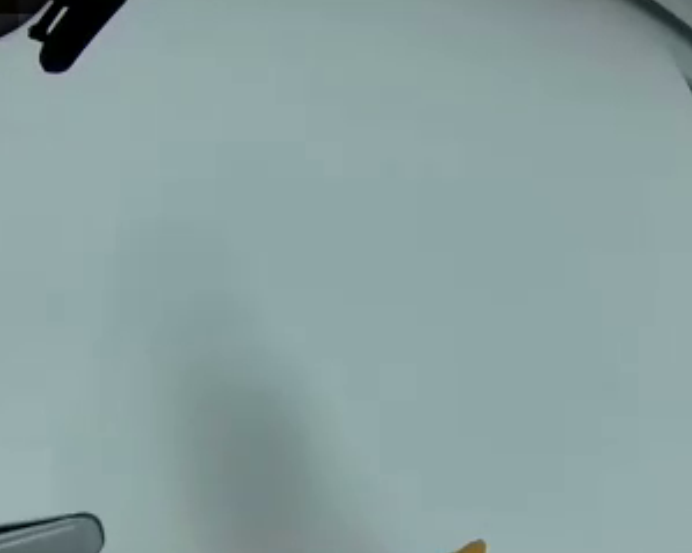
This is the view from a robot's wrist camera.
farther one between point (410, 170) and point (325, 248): point (410, 170)
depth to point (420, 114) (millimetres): 847
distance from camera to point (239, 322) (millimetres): 603
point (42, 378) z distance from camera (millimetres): 500
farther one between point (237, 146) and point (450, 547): point (237, 146)
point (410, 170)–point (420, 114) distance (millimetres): 171
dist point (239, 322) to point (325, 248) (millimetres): 212
